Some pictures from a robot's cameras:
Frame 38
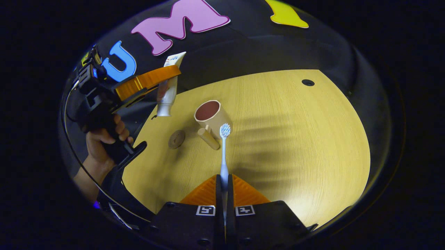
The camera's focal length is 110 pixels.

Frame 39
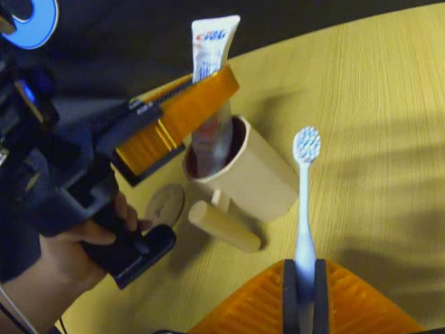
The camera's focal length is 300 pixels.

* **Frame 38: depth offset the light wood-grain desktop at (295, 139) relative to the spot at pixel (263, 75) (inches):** -9
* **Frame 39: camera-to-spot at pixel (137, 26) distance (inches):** 20
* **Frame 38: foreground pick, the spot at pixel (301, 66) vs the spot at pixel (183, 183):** spot at pixel (183, 183)
